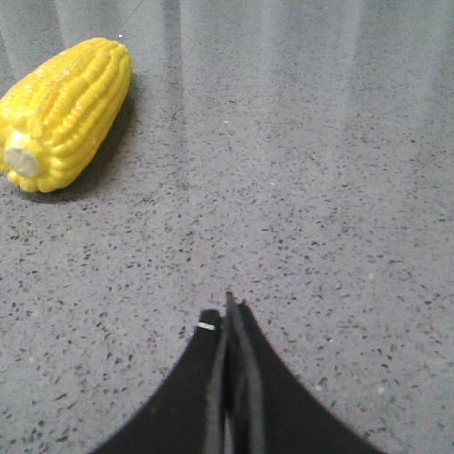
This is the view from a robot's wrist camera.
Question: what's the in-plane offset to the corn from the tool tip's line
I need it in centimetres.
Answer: left 8.0, up 3.9

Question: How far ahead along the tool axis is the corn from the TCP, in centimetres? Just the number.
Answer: 12.9

